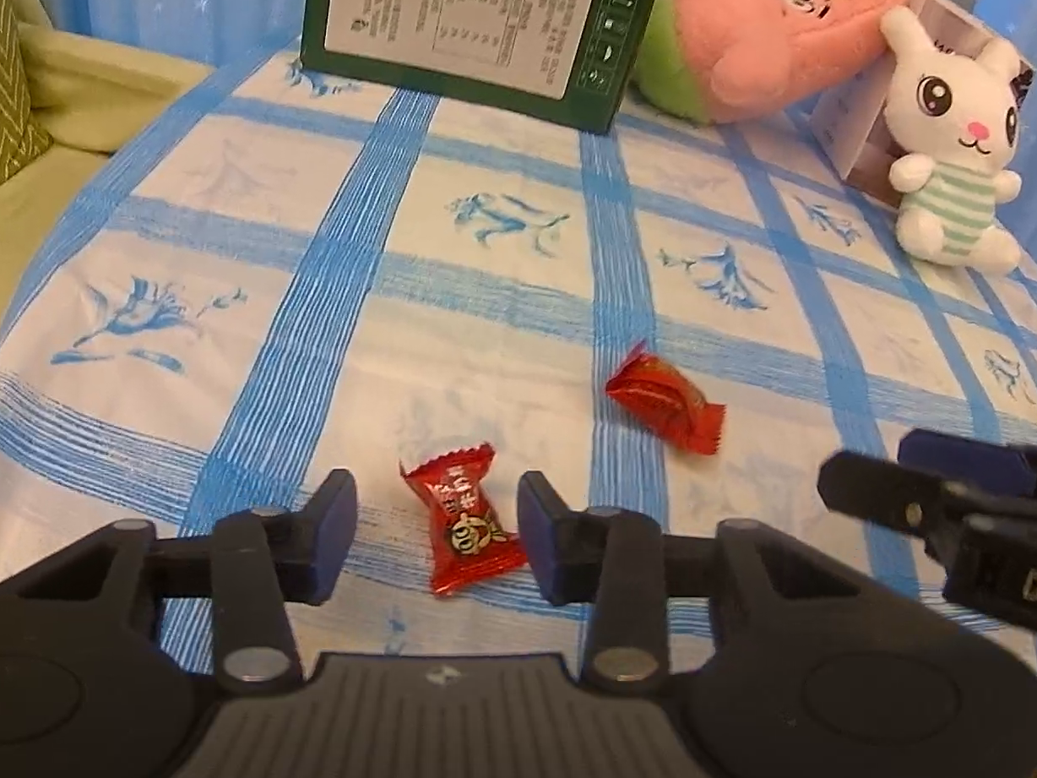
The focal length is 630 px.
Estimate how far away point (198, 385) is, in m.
0.195
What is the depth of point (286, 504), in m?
0.173
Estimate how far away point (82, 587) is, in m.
0.077
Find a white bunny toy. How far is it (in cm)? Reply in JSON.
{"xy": [948, 106], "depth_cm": 30.9}
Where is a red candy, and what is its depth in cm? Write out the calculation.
Pixel: (469, 545)
Opposite edges: (447, 454), (480, 580)
Size in pixels = √((480 − 447)² + (580 − 454)²) = 130 px
Actual size ≈ 3.6 cm
Depth = focal length × actual size / size in pixels = 630 × 3.6 / 130 = 17.4 cm
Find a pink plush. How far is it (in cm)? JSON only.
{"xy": [761, 42], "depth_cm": 36.4}
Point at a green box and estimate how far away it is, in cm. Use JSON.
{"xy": [480, 0], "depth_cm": 33.2}
